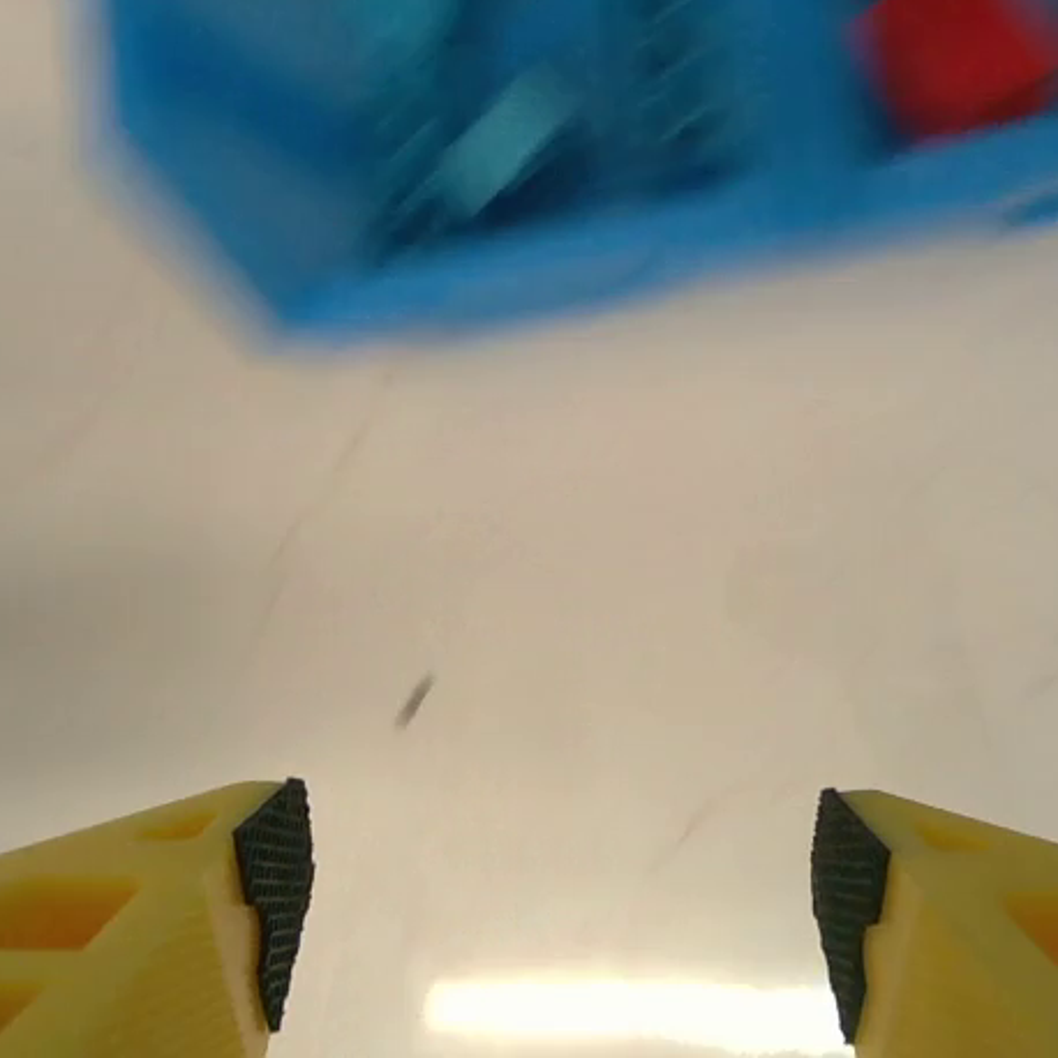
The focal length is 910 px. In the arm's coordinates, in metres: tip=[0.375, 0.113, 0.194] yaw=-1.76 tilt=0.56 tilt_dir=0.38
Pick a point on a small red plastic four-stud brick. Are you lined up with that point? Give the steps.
Small red plastic four-stud brick: at (966, 51)
Spot straight below the gripper: (760, 615)
Offset right in the image ≈ 0.052 m
Offset up in the image ≈ 0.142 m
Image right, in the arm's axes = (cos(yaw), sin(yaw)) = (cos(-1.76), sin(-1.76)) = (-0.188, -0.982)
Image up, in the arm's axes = (-sin(yaw), cos(yaw)) = (0.982, -0.188)
Move = offset right × image right + offset up × image up = 0.052 × (-0.188, -0.982) + 0.142 × (0.982, -0.188) = (0.130, -0.078) m
Target = tip + move = (0.375, 0.113) + (0.130, -0.078) = (0.505, 0.035) m
Length of the move = √(0.130² + (-0.078)²) = 0.152 m
Lined up (within 0.02 m)? 0.152 ≥ 0.02, so no
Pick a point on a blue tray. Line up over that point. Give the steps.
Blue tray: at (239, 75)
Spot straight below the gripper: (760, 615)
Offset right in the image ≈ -0.134 m
Offset up in the image ≈ 0.151 m
Image right, in the arm's axes = (cos(yaw), sin(yaw)) = (cos(-1.76), sin(-1.76)) = (-0.188, -0.982)
Image up, in the arm's axes = (-sin(yaw), cos(yaw)) = (0.982, -0.188)
Move = offset right × image right + offset up × image up = -0.134 × (-0.188, -0.982) + 0.151 × (0.982, -0.188) = (0.173, 0.103) m
Target = tip + move = (0.375, 0.113) + (0.173, 0.103) = (0.548, 0.216) m
Length of the move = √(0.173² + 0.103²) = 0.201 m
Lined up to begin with (within 0.02 m)? 0.201 ≥ 0.02, so no
